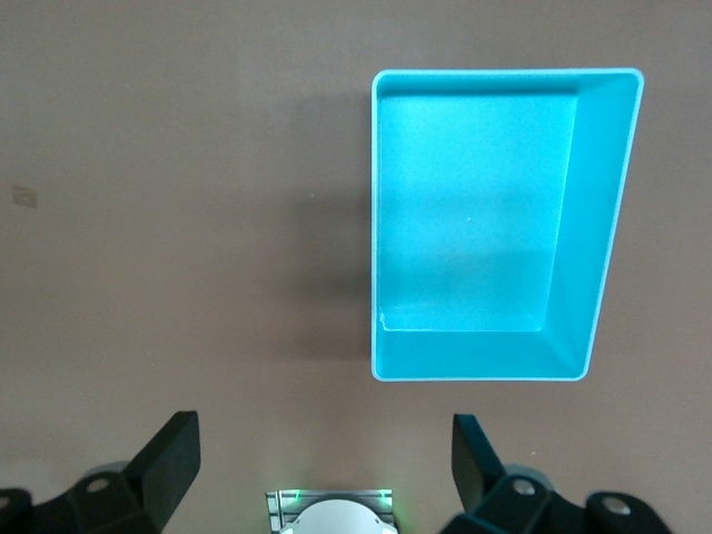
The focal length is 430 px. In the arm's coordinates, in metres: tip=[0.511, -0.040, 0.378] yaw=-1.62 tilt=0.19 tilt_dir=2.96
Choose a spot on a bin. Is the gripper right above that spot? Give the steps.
Bin: at (606, 223)
Going straight down, the gripper lands at: (354, 224)
Offset right in the image ~ 0.254 m
Offset up in the image ~ 0.021 m
Image right, in the arm's axes = (cos(yaw), sin(yaw)) = (cos(-1.62), sin(-1.62)) = (-0.049, -0.999)
Image up, in the arm's axes = (-sin(yaw), cos(yaw)) = (0.999, -0.049)
Move = offset right * image right + offset up * image up = 0.254 * (-0.049, -0.999) + 0.021 * (0.999, -0.049) = (0.009, -0.255) m
Target = tip + move = (0.511, -0.040) + (0.009, -0.255) = (0.520, -0.295) m
Distance to move = sqrt(0.009**2 + (-0.255)**2) = 0.255 m
Lined up (within 0.02 m)? 0.255 >= 0.02, so no
